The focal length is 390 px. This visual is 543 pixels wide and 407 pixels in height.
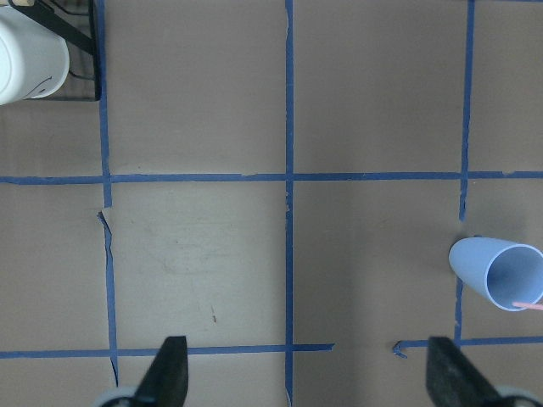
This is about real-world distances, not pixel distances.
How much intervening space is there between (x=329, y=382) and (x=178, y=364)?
0.482 metres

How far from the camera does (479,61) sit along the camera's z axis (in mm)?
526

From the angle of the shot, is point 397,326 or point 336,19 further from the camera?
point 397,326

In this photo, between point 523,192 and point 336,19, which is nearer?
point 336,19

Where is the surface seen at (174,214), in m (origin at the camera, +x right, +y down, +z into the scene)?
(-0.132, 0.012, 0.524)

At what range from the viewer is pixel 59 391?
1.766 feet

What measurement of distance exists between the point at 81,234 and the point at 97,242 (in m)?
0.024

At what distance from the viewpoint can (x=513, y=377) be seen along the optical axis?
57.1cm

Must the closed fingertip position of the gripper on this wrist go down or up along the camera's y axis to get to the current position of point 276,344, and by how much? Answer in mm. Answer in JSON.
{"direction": "down", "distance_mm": 137}

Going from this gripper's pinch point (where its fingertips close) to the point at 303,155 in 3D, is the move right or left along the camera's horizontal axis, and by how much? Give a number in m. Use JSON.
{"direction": "right", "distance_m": 0.027}

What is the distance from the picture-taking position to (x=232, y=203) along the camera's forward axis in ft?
1.728

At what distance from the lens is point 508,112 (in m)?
0.534

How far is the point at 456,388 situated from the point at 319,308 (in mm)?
433

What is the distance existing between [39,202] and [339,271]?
1.345 ft

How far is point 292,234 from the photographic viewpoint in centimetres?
53.5

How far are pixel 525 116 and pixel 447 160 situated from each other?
12.3 cm

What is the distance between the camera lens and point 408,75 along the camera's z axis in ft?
1.714

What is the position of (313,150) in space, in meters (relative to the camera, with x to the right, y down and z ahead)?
(0.053, -0.073, 0.526)

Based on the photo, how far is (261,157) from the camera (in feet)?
1.716

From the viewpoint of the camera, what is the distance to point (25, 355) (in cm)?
53.1

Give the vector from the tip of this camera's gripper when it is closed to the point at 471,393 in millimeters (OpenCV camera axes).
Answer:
(44, -3, -48)

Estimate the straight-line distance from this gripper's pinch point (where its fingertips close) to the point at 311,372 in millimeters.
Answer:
435

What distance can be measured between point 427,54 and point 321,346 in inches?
16.61

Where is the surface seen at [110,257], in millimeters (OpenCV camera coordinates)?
(-217, 70, 525)
